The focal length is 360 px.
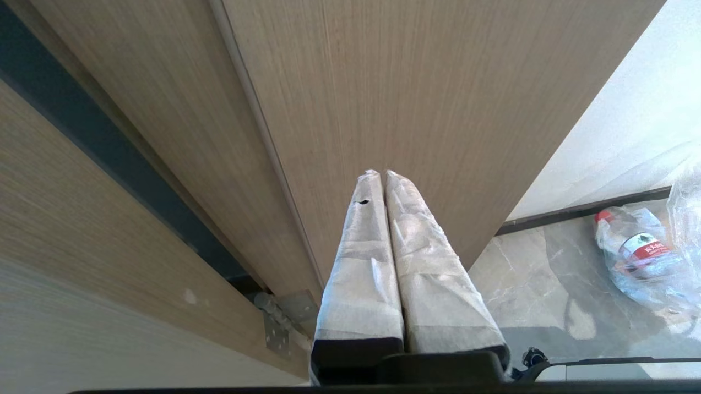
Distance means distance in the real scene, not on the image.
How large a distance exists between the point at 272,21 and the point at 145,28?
0.06m

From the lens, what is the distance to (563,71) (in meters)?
0.19

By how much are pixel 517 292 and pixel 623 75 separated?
43.7 centimetres

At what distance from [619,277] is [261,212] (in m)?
0.77

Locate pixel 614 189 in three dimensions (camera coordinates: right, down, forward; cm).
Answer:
(56.5, -1.7, 76.2)

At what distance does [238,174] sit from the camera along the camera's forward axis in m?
0.25

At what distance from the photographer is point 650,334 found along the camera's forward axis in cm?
66.4

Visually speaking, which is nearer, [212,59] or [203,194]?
[212,59]

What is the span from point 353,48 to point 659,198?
973mm

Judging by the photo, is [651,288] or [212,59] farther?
[651,288]

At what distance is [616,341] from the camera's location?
0.66 meters

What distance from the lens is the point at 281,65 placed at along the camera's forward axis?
0.508ft

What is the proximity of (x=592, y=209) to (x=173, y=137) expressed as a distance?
886 millimetres

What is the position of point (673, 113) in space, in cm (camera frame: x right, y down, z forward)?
(49.4, -12.7, 54.6)

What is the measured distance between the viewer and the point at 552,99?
209mm

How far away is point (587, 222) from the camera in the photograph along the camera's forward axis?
792 millimetres

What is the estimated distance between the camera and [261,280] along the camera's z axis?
432 mm

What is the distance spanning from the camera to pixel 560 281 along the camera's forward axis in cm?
72.3

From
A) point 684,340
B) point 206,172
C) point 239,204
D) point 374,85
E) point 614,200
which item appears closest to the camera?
point 374,85

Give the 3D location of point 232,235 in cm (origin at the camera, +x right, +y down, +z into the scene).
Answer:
(-10.6, 3.5, 32.4)

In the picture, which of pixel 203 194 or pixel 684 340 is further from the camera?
pixel 684 340

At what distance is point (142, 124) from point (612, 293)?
33.36 inches

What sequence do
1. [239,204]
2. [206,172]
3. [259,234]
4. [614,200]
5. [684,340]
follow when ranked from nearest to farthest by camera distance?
[206,172] → [239,204] → [259,234] → [684,340] → [614,200]
